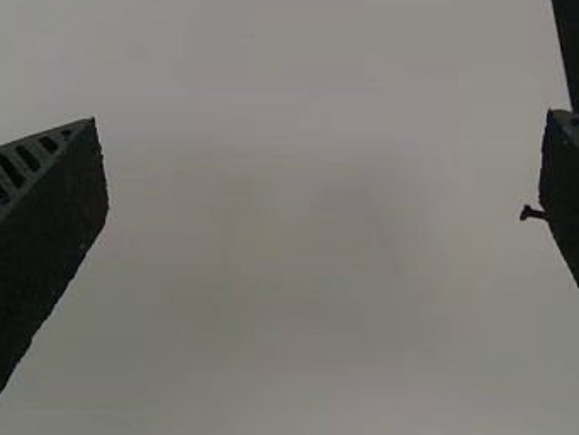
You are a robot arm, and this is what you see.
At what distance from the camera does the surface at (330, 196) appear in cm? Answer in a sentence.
That's 31.7 cm.

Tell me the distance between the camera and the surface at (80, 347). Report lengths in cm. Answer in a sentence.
I'd say 29.3 cm.

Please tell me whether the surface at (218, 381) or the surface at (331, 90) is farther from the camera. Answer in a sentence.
The more distant is the surface at (331, 90).

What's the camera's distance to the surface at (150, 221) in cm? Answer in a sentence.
I'd say 32.0 cm.

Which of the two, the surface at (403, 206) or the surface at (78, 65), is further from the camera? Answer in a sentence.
It would be the surface at (78, 65).

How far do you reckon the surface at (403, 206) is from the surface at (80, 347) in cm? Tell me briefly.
Roughly 15.1 cm in a straight line.

